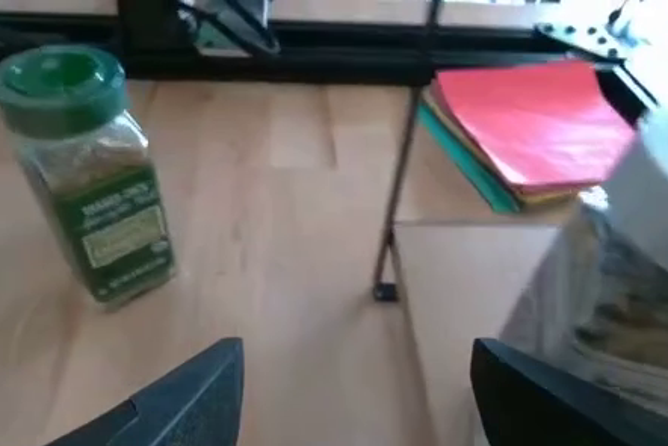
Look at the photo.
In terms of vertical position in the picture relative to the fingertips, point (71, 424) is further down.
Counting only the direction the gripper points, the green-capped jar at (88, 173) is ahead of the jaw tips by 0.09 m.
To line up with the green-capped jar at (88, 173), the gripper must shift left.
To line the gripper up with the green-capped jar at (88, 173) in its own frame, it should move 0.09 m left and 0.03 m up.
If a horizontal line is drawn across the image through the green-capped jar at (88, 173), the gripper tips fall below it.
